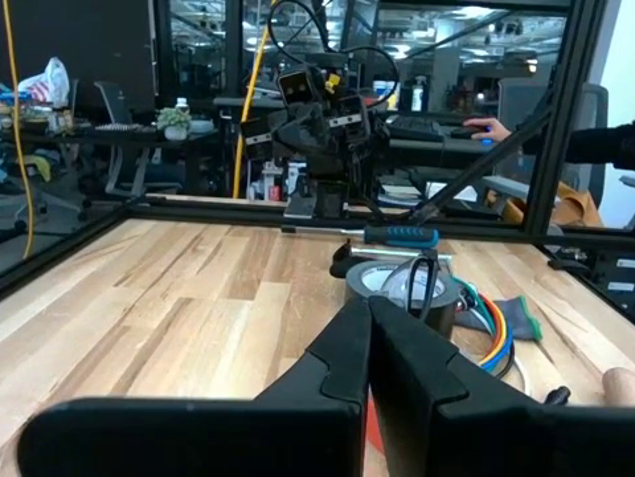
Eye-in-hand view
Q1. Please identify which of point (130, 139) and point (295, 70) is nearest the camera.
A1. point (295, 70)

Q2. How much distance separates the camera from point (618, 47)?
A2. 3054 mm

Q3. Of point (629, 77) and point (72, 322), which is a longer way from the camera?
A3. point (629, 77)

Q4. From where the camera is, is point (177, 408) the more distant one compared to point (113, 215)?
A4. no

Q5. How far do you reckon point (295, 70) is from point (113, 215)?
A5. 406 mm

